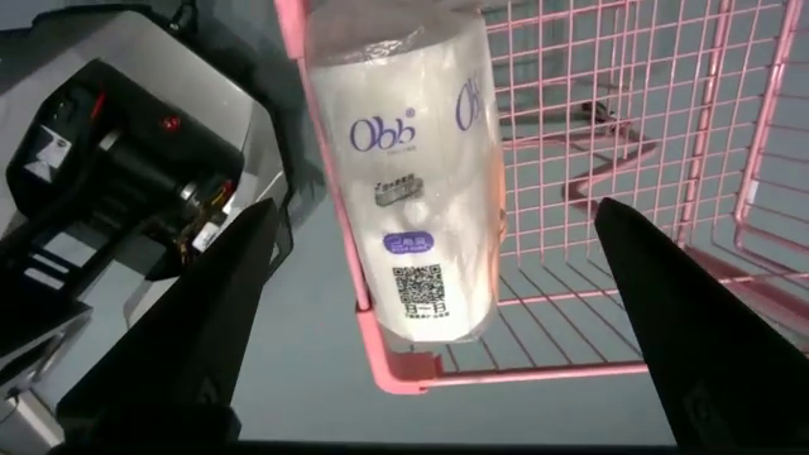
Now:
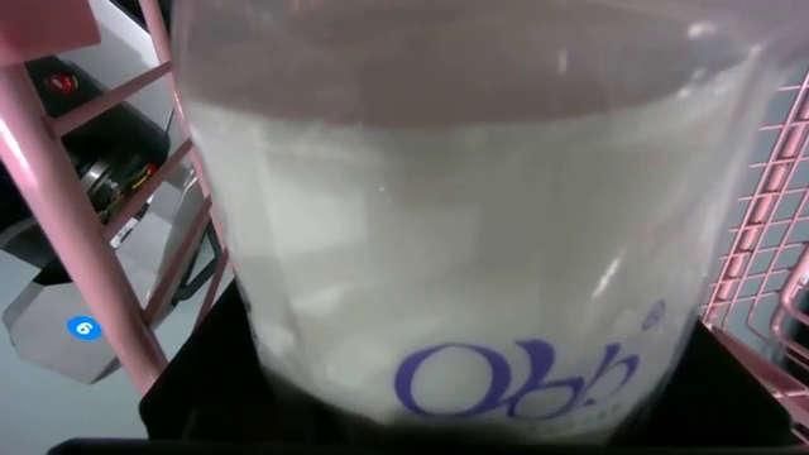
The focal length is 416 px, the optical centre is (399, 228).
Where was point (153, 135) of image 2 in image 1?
[232, 155]
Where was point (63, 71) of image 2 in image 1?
[172, 114]
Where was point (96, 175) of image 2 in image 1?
[188, 193]
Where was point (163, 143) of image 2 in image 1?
[239, 160]
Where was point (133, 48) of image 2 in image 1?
[218, 91]
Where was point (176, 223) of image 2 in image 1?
hidden
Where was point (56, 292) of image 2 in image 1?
[162, 287]
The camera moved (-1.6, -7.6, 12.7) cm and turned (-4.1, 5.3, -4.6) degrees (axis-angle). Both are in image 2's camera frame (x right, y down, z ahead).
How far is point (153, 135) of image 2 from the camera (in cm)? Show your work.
Match in image 1: (232, 155)
Lens distortion: small
Without the rotation = (232, 155) rotated by (4.1, -5.3, 4.6) degrees = (190, 104)
Disparity in x = 190 - 153 = 37 px
Pixels from centre = 190 - 399 = -209 px
Depth = (focal length × move right - pixels from centre × move ahead) / disparity = (416 × (-1.6) - (-209) × 12.7) / 37 = (-665.6 - (-2654.3)) / 37 = 1988.7 / 37 = 53.7 cm
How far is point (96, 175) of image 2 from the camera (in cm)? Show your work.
Match in image 1: (188, 193)
Lens distortion: small
Without the rotation = (188, 193) rotated by (4.1, -5.3, 4.6) degrees = (140, 140)
Disparity in x = 140 - 96 = 44 px
Pixels from centre = 140 - 399 = -259 px
Depth = (focal length × move right - pixels from centre × move ahead) / disparity = (416 × (-1.6) - (-259) × 12.7) / 44 = (-665.6 - (-3289.3)) / 44 = 2623.7 / 44 = 59.6 cm
